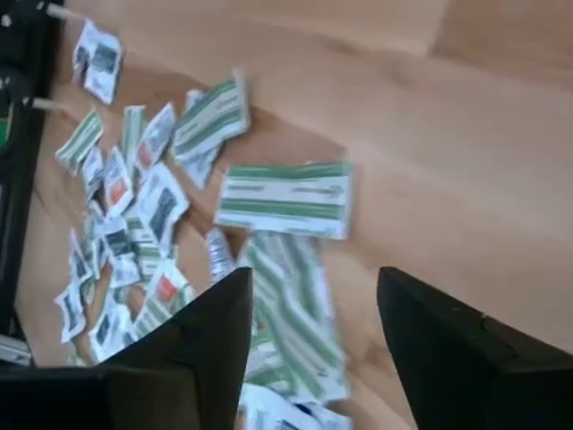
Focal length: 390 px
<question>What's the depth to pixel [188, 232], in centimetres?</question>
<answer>26.0cm</answer>
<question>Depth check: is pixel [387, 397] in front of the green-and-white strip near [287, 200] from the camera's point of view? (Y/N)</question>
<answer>Y</answer>
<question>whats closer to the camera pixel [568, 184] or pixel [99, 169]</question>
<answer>Pixel [568, 184]</answer>
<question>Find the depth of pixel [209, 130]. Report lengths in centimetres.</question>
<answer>24.0cm</answer>
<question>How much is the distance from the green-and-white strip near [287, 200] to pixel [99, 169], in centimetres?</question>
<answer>23.8cm</answer>
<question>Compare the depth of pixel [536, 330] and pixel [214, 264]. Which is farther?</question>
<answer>Pixel [214, 264]</answer>
